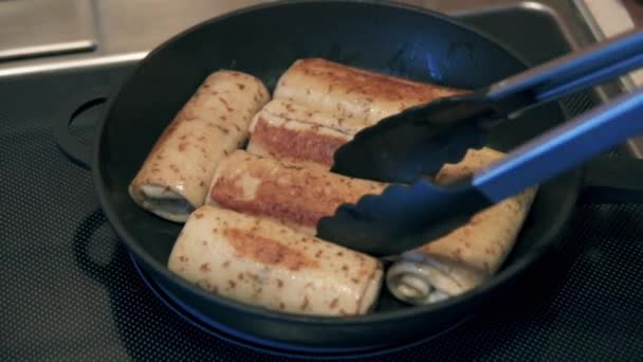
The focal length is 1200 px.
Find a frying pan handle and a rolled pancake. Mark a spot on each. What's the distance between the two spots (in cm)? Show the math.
Frying pan handle: pixel (66, 121), depth ≈ 68.9 cm
Rolled pancake: pixel (272, 265), depth ≈ 64.0 cm
Gap across the image ≈ 14.5 cm
Depth gap = 68.9 − 64.0 = 4.9 cm
Total distance = √(gap across the image² + depth gap²) = √(14.5² + 4.9²) = 15.3 cm
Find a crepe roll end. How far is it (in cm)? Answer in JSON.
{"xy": [419, 283], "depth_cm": 64.8}
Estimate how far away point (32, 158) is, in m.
0.762
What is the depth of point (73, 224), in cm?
72.3
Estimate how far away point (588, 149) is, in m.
0.547
